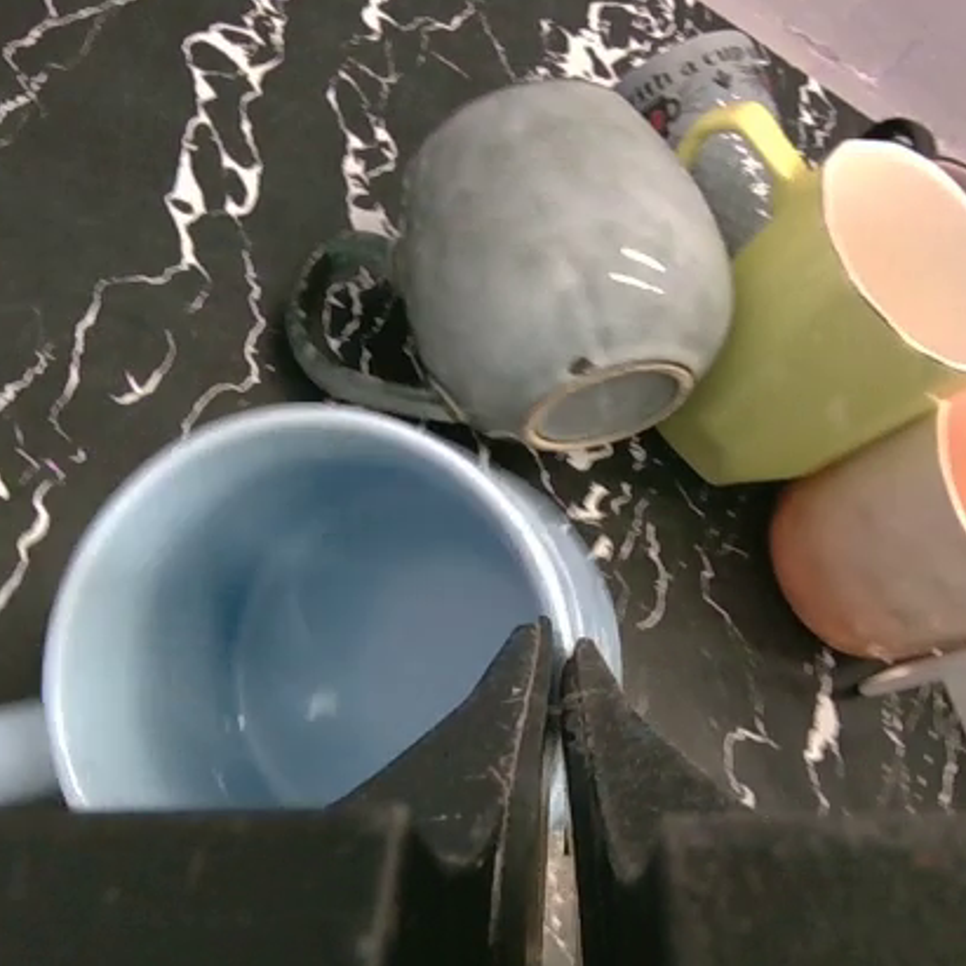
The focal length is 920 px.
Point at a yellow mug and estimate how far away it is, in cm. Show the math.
Position in the image: (880, 297)
Endpoints: (838, 456), (859, 139)
Apparent size = sqrt((859 - 838)^2 + (456 - 139)^2) = 318 px
Physical size ≈ 9.8 cm
Depth = focal length * physical size / apparent size = 920 * 9.8 / 318 = 28.4 cm
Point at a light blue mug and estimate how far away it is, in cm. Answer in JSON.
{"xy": [299, 586], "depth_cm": 18.0}
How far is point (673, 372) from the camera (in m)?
0.26
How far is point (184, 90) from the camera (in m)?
0.30
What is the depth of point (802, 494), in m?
0.34
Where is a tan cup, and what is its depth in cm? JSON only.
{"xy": [964, 527], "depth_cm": 28.1}
